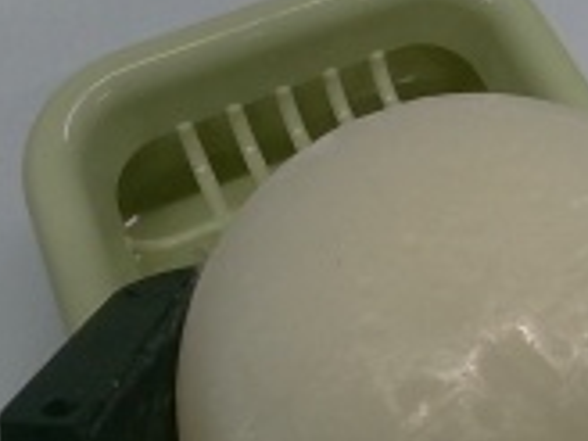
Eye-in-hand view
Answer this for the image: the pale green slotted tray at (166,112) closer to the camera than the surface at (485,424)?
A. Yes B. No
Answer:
B. No
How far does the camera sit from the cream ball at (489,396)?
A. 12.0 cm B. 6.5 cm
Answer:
B. 6.5 cm
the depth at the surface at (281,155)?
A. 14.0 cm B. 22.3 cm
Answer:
A. 14.0 cm
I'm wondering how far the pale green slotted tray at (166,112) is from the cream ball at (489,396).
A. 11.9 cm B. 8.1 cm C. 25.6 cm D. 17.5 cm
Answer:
B. 8.1 cm
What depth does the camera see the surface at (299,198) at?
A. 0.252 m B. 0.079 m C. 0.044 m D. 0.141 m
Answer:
B. 0.079 m
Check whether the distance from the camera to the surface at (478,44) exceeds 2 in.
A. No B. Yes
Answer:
B. Yes
